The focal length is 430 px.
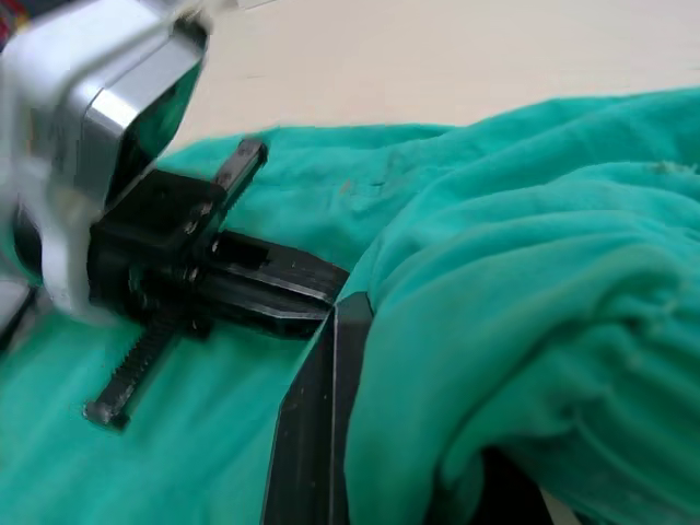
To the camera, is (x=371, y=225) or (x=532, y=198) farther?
(x=371, y=225)

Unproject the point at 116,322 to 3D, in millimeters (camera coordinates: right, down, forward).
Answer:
(-88, 24, 161)

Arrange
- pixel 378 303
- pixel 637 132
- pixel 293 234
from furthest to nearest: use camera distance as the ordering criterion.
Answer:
pixel 293 234
pixel 637 132
pixel 378 303

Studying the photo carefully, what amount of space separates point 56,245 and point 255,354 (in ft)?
0.234

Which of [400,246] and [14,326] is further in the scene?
[14,326]

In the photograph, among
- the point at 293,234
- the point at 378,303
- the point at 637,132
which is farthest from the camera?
the point at 293,234

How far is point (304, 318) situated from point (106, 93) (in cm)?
8.0

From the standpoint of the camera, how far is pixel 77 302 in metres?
0.144

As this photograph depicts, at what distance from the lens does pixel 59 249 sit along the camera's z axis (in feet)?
0.433

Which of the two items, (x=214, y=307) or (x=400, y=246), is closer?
(x=400, y=246)

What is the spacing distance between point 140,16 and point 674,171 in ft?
0.458

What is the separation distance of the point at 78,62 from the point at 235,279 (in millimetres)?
75

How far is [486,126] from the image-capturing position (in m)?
0.169

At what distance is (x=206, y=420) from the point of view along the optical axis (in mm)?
139

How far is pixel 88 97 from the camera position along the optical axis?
0.096m

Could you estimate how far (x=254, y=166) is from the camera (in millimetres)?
175

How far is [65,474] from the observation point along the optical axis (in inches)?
5.56

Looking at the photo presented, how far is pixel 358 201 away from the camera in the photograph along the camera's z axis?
0.170 m

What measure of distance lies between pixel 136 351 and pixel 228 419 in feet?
0.121

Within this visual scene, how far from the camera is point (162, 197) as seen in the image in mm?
143

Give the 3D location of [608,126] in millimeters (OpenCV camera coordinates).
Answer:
(76, -39, 125)

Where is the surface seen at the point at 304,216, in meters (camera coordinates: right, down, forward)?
(-0.019, -0.018, 0.178)

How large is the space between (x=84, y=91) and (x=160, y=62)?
0.070 feet
